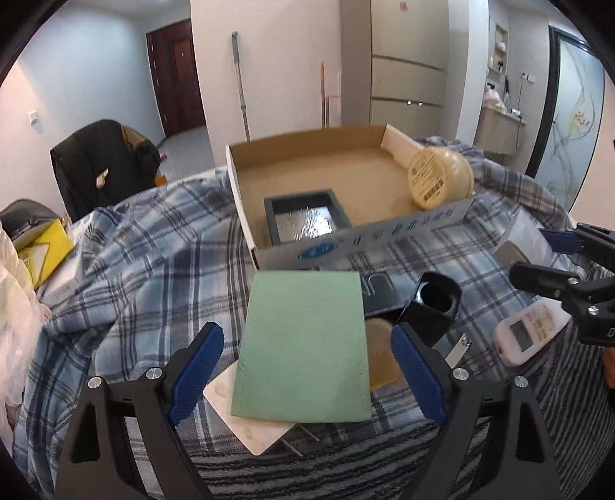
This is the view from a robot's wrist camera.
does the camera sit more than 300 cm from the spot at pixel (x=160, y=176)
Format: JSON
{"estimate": false}
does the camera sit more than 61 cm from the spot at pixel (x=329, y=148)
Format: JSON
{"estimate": false}
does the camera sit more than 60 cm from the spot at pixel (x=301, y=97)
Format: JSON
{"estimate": true}
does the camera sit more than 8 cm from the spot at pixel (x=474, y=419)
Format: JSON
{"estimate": false}
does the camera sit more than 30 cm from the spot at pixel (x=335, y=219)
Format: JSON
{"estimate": false}
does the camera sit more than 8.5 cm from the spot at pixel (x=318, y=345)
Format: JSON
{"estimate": true}
